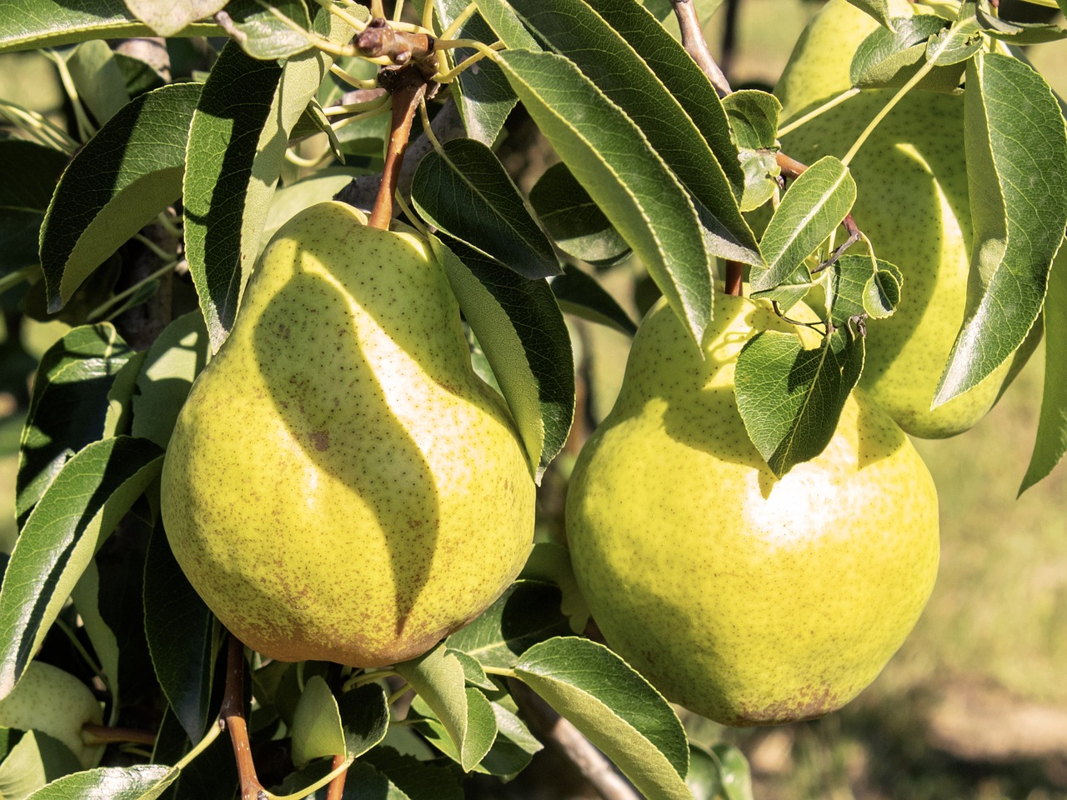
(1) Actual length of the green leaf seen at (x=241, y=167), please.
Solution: 7.3 cm
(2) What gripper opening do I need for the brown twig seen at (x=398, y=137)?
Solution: 0.4 cm
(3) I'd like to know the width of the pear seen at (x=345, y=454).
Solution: 7.6 cm
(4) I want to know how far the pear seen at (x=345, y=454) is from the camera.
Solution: 34.4 cm
